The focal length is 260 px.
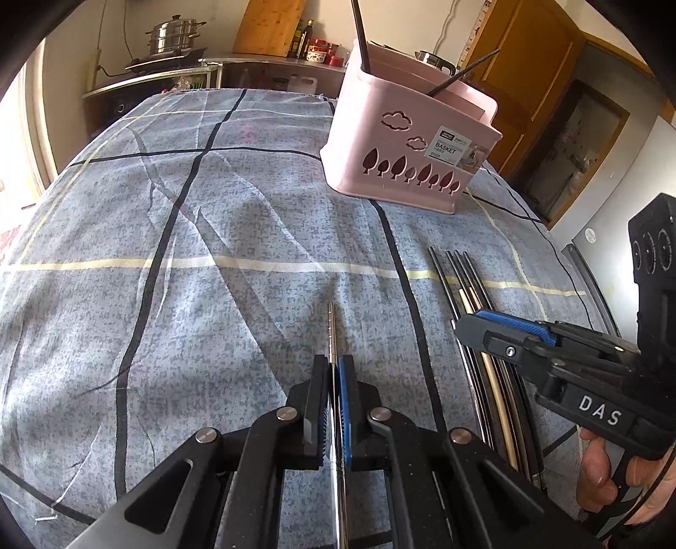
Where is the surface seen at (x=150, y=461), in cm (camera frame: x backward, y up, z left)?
(-7.5, -7.3, 8.2)

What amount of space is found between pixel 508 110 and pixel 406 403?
1778 millimetres

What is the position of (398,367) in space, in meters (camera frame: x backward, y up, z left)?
(-0.137, -0.040, -0.035)

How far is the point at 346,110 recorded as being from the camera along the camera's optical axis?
0.616 ft

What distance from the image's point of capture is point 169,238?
0.467 feet

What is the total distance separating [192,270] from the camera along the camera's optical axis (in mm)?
136

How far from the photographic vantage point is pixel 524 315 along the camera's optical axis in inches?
7.65

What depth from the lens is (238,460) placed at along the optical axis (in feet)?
0.21

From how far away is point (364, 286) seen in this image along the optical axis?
0.532ft

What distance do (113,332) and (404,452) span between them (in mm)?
146

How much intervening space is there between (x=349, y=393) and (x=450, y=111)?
0.21 m

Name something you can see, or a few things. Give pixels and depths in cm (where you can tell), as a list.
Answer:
- thin metal chopstick (332,330): 13.9 cm
- steel pot (175,36)
- blue checked tablecloth (211,253): 14.4 cm
- pink divided basket (405,139): 18.2 cm

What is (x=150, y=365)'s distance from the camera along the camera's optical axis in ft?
0.33

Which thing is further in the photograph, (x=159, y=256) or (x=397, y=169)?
(x=397, y=169)

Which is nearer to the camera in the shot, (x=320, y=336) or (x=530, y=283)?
(x=320, y=336)

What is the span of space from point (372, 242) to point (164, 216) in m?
0.15

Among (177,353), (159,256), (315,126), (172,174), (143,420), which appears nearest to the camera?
(143,420)

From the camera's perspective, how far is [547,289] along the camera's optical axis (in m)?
0.24
